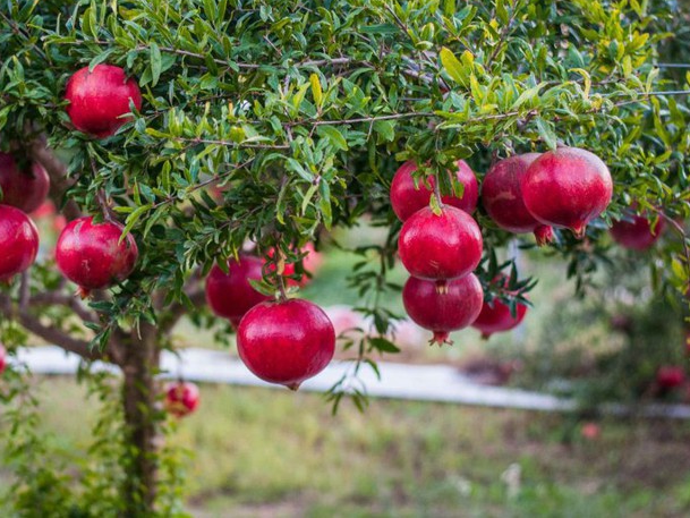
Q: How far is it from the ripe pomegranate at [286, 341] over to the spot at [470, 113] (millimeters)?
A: About 276 mm, straight-line.
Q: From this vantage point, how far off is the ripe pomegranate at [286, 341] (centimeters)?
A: Somewhere near 128.5 cm.
